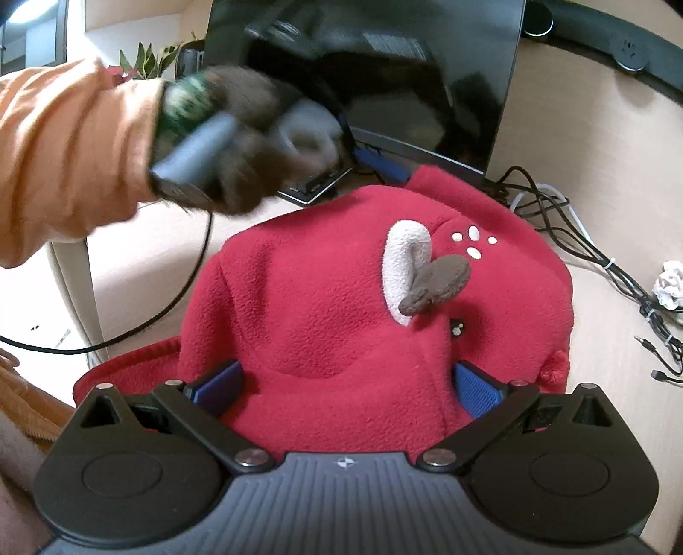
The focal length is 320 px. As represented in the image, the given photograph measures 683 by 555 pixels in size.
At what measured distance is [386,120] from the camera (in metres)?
0.363

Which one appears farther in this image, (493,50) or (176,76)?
(176,76)

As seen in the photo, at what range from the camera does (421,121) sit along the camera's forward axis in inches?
13.04

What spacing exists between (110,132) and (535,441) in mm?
248

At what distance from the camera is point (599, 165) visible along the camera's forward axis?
0.331 m

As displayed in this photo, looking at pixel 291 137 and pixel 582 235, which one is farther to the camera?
pixel 582 235

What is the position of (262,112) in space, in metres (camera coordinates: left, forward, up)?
(0.050, 0.157, 0.106)

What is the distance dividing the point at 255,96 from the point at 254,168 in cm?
4.7

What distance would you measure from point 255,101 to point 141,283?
23.2cm

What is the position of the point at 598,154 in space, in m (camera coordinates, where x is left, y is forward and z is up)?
(-0.364, 0.325, 0.206)

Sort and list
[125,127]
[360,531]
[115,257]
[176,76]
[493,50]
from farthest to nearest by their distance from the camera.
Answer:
[176,76], [115,257], [493,50], [125,127], [360,531]

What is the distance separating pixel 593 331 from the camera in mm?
278

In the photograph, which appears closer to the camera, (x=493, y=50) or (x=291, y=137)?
(x=291, y=137)

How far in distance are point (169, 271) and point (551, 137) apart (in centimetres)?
54.6

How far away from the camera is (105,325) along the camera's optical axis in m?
0.239

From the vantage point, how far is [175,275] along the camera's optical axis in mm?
299

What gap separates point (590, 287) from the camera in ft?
1.120

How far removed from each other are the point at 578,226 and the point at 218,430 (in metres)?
0.521

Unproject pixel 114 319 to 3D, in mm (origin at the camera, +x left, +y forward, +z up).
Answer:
(226, 244, -23)

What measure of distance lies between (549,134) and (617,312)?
0.276 meters

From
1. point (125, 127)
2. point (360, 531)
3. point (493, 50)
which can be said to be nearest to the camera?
point (360, 531)

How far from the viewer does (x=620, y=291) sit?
34.3 cm

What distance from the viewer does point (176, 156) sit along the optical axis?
0.492 feet
